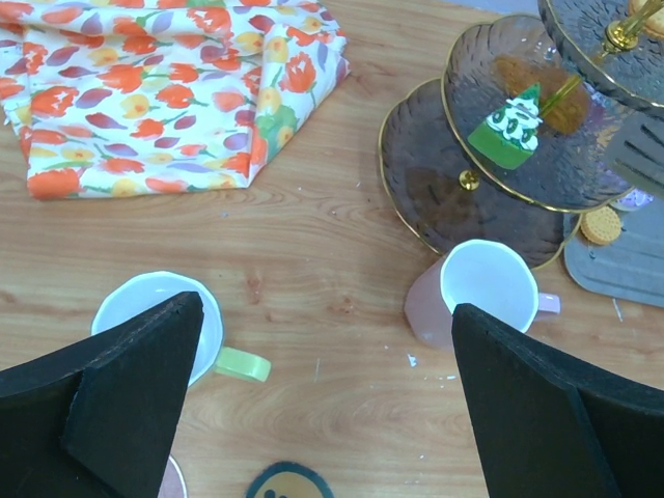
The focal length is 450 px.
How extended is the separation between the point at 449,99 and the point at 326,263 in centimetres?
18.9

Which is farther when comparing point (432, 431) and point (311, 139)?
point (311, 139)

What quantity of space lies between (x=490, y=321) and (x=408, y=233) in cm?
36.2

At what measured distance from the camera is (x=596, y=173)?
0.392m

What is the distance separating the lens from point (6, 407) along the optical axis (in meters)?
0.060

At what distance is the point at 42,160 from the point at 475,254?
380 millimetres

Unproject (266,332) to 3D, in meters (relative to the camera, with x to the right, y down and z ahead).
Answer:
(-0.061, 0.078, 0.416)

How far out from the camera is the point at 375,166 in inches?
19.61

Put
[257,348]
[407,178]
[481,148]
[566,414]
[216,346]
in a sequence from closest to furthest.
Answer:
[566,414], [216,346], [481,148], [257,348], [407,178]

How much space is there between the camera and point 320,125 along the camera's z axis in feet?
1.647

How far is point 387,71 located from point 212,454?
45.9 cm

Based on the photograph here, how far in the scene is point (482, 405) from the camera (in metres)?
0.117

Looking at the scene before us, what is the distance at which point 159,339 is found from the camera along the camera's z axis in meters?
0.112

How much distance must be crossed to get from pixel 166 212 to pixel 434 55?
38.4 centimetres

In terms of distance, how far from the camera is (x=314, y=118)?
1.652 feet

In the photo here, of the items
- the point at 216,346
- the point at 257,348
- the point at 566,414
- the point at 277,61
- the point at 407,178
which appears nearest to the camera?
the point at 566,414

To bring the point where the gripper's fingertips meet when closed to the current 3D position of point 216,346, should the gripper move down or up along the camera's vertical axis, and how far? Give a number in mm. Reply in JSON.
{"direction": "down", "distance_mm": 44}

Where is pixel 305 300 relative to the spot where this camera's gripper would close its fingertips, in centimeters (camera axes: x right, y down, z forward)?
(-2.4, 3.0, 28.4)

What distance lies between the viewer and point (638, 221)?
0.546 metres

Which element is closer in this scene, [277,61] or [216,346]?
[216,346]

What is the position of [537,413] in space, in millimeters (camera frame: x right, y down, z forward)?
(41, 32, 88)

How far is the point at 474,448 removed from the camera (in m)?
0.417

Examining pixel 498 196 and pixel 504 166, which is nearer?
pixel 504 166

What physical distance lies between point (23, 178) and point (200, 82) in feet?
0.649

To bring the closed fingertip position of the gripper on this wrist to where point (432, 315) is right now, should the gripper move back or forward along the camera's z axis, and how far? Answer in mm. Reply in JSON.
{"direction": "forward", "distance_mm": 218}

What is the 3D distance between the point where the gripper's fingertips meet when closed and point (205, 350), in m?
0.173

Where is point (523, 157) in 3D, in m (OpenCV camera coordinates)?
(0.161, -0.077, 0.377)
